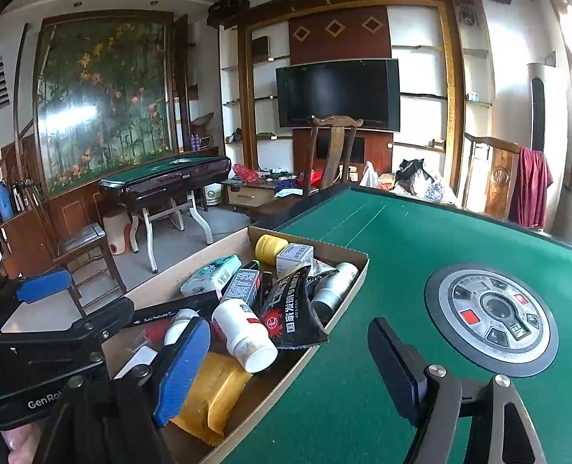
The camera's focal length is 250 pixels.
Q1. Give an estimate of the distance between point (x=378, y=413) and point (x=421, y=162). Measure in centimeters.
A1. 188.0 cm.

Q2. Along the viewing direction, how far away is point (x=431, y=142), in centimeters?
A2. 185.6 cm.

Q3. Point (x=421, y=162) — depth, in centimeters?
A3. 163.6 cm.

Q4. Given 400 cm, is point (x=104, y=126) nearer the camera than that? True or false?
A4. True.

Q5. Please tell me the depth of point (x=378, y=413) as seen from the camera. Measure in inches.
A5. 5.9 in.

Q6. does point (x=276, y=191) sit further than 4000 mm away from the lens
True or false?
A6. False.

